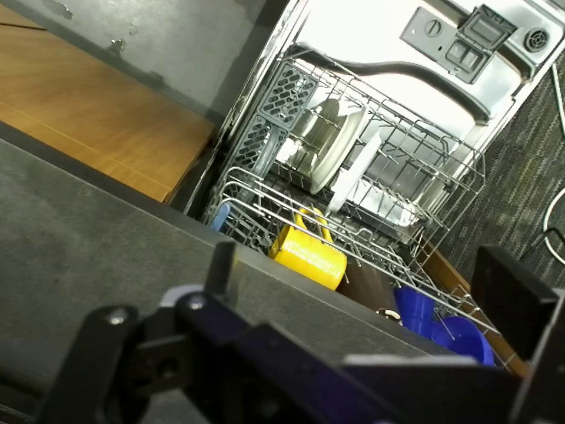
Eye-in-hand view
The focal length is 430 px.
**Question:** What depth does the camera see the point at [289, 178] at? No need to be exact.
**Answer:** Roughly 100 cm.

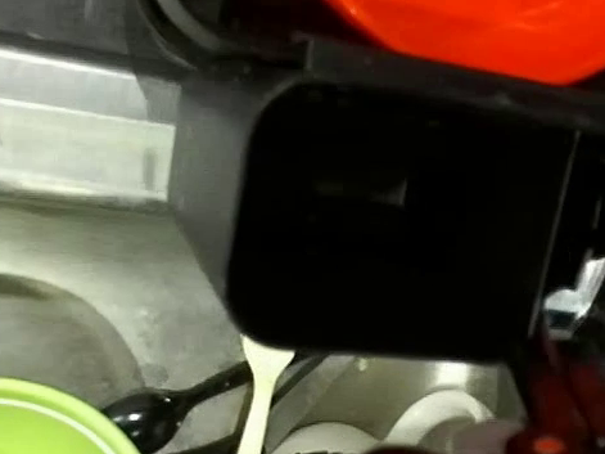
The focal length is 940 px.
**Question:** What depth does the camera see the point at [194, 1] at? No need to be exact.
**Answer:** Roughly 28 cm.

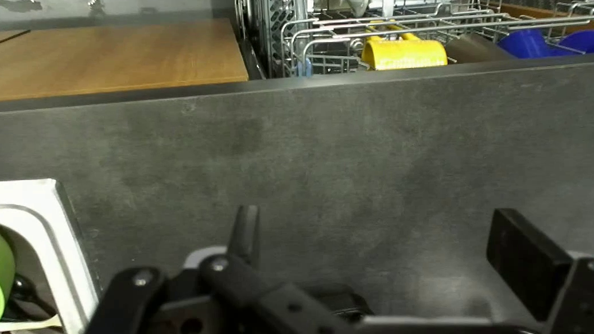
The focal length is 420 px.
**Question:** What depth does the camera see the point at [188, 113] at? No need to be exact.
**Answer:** Roughly 36 cm.

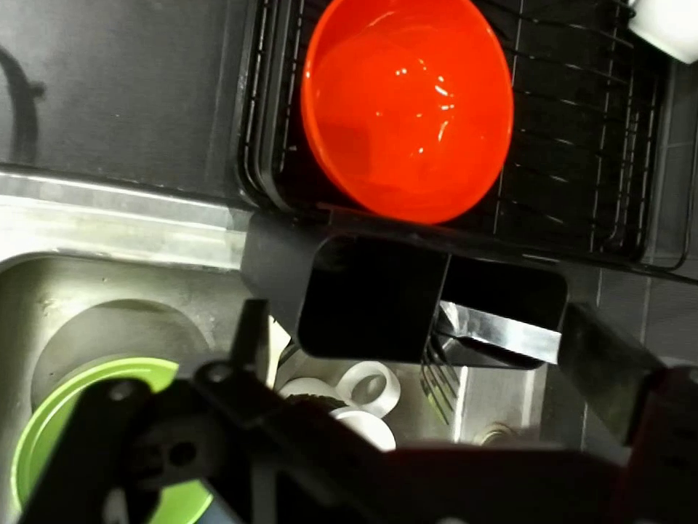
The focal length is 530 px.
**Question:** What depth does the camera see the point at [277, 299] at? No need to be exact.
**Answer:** Roughly 25 cm.

